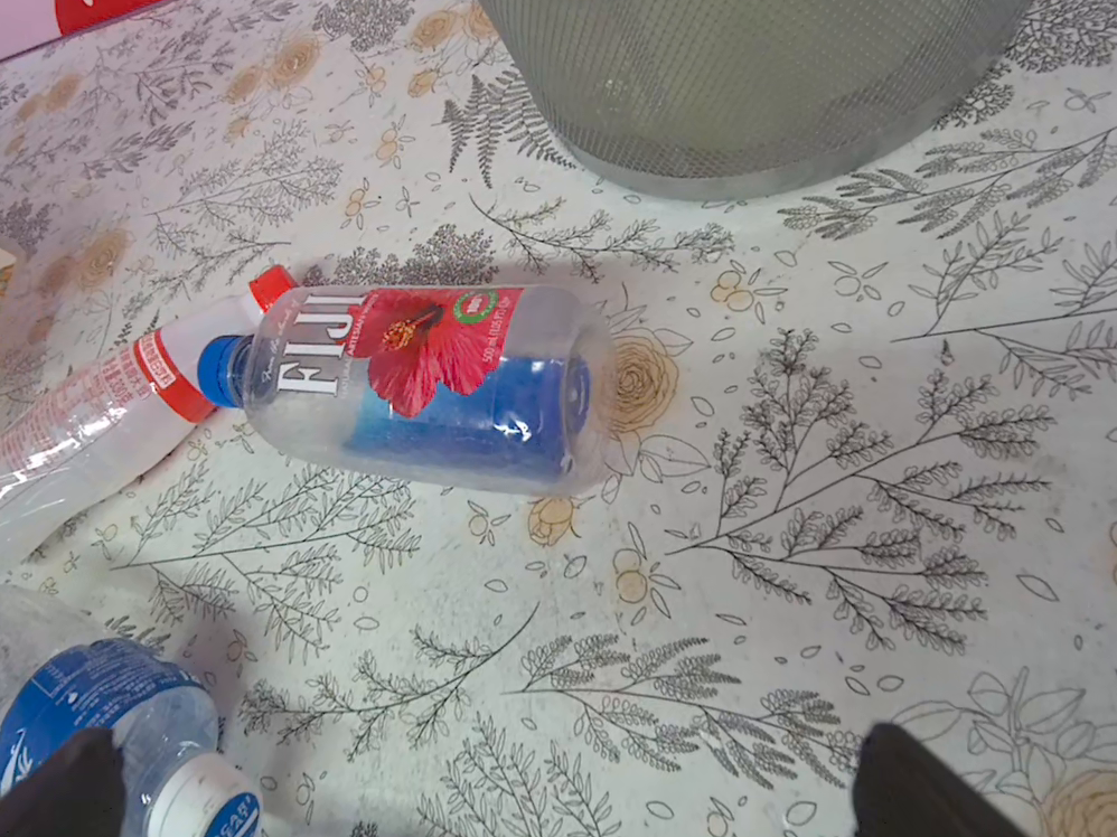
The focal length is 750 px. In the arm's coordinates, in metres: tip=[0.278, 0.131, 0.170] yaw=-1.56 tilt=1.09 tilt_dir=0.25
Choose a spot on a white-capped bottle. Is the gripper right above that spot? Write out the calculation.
White-capped bottle: at (20, 676)
Going straight down, the gripper lands at: (717, 831)
Gap right in the picture: about -0.241 m
Gap up in the picture: about 0.047 m
Picture right, in the arm's axes = (cos(yaw), sin(yaw)) = (cos(-1.56), sin(-1.56)) = (0.011, -1.000)
Picture up, in the arm's axes = (-sin(yaw), cos(yaw)) = (1.000, 0.011)
Move = gap right * picture right + gap up * picture up = -0.241 * (0.011, -1.000) + 0.047 * (1.000, 0.011) = (0.044, 0.242) m
Target = tip + move = (0.278, 0.131) + (0.044, 0.242) = (0.322, 0.373) m
Length of the move = sqrt(0.044^2 + 0.242^2) = 0.246 m
Lined up (within 0.02 m)? 0.246 >= 0.02, so no
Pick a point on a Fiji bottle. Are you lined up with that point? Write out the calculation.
Fiji bottle: at (407, 382)
Going straight down, the gripper lands at: (717, 831)
Gap right in the picture: about -0.071 m
Gap up in the picture: about 0.120 m
Picture right, in the arm's axes = (cos(yaw), sin(yaw)) = (cos(-1.56), sin(-1.56)) = (0.011, -1.000)
Picture up, in the arm's axes = (-sin(yaw), cos(yaw)) = (1.000, 0.011)
Move = gap right * picture right + gap up * picture up = -0.071 * (0.011, -1.000) + 0.120 * (1.000, 0.011) = (0.119, 0.072) m
Target = tip + move = (0.278, 0.131) + (0.119, 0.072) = (0.397, 0.203) m
Length of the move = sqrt(0.119^2 + 0.072^2) = 0.139 m
Lined up (within 0.02 m)? 0.139 >= 0.02, so no
